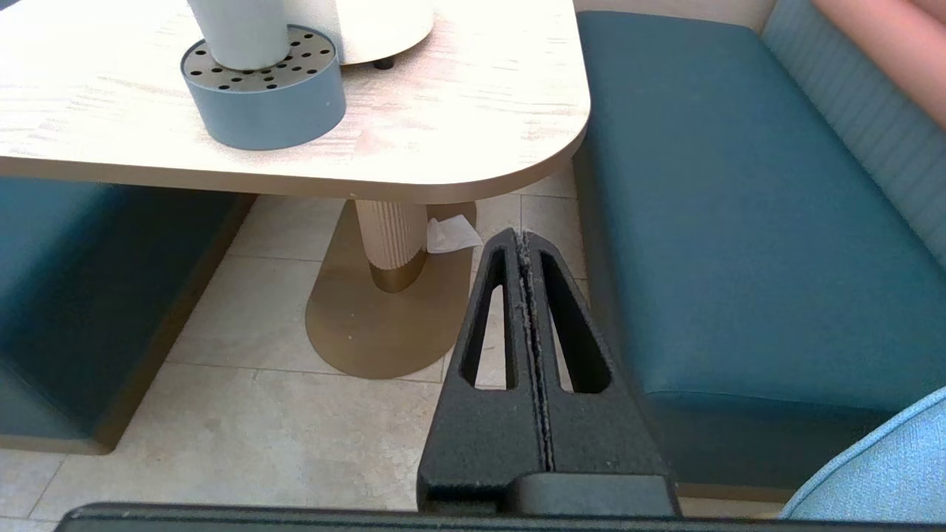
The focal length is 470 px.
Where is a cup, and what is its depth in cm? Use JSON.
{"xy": [236, 32], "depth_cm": 34.7}
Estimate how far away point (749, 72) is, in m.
1.08
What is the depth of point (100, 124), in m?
0.39
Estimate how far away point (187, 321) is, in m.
1.12
